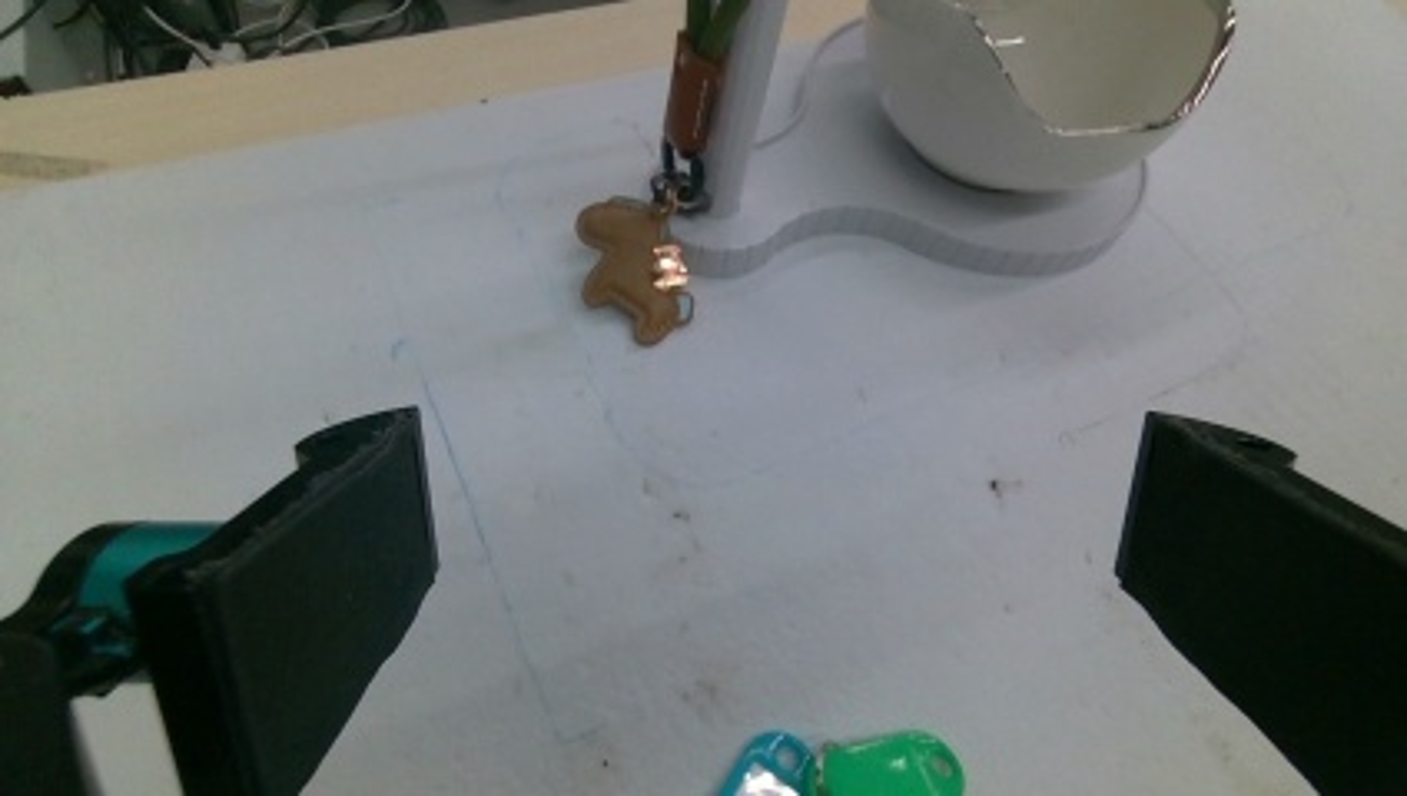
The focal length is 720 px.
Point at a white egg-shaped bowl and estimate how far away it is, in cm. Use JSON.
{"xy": [1050, 74], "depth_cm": 31.6}
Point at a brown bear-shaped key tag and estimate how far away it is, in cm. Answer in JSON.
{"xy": [635, 270], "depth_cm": 27.0}
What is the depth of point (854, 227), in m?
0.308
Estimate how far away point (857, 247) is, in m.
0.307
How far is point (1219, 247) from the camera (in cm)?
33.9
